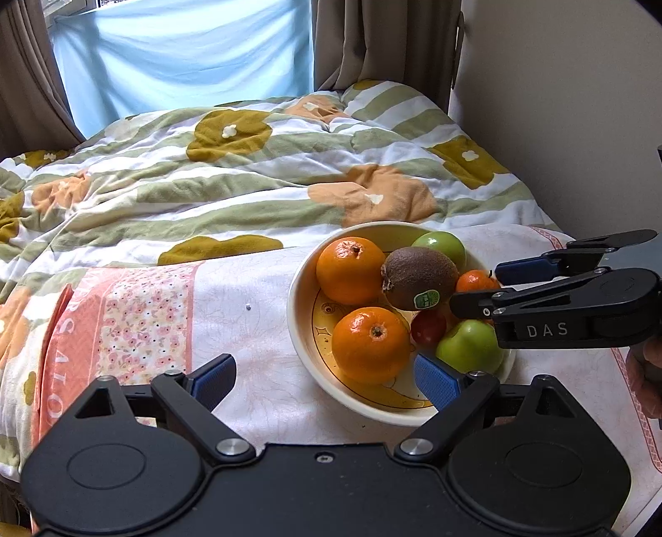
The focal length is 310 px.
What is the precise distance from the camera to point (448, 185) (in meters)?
0.715

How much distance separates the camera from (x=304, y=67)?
1.200 meters

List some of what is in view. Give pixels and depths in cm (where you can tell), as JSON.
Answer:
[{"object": "green sticker", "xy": [426, 299], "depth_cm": 22.6}, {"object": "round cream ceramic bowl", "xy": [303, 289], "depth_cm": 26.2}, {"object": "small mandarin", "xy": [476, 282]}]

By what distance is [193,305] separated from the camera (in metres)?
0.280

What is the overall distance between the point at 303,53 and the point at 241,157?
0.792 metres

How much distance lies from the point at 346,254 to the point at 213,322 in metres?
0.136

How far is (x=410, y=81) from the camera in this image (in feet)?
3.773

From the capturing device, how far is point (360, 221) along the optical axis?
626 mm

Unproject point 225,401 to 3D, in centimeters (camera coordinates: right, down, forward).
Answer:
(-8.4, 10.5, 22.3)

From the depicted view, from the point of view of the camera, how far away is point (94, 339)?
245 mm

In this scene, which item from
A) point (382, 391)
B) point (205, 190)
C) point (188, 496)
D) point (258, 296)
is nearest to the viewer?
point (188, 496)

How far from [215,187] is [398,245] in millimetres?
531

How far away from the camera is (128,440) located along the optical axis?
0.052 meters

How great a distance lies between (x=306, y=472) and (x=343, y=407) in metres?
0.185

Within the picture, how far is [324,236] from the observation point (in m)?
0.593

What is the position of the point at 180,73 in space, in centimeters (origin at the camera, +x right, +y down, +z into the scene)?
(-65.2, -87.5, 105.6)

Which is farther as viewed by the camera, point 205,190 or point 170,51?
point 170,51

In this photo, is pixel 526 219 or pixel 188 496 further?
pixel 526 219
